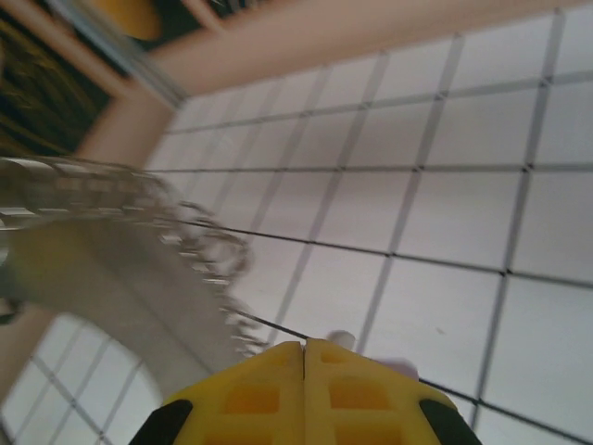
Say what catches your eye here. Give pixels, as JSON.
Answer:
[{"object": "key", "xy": [397, 369]}]

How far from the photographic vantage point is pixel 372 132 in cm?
45.0

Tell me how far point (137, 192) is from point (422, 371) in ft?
0.834

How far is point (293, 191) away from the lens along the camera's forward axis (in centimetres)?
47.8

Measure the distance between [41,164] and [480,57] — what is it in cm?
44.7

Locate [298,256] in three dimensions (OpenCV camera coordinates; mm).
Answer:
(3, 34, 419)

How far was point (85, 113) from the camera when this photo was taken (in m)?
0.739

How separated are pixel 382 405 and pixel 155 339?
119 mm

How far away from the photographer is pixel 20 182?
0.115 m

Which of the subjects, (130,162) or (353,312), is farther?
(130,162)

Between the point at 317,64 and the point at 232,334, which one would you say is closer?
the point at 232,334

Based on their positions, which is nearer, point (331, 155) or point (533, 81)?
point (533, 81)

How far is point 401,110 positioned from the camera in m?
0.439

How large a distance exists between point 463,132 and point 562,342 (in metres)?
0.218

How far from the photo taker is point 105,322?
5.67 inches

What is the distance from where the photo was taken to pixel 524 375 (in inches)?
9.84

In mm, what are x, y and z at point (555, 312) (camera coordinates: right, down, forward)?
(185, 62, 258)

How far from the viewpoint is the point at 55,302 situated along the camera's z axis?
0.438 feet
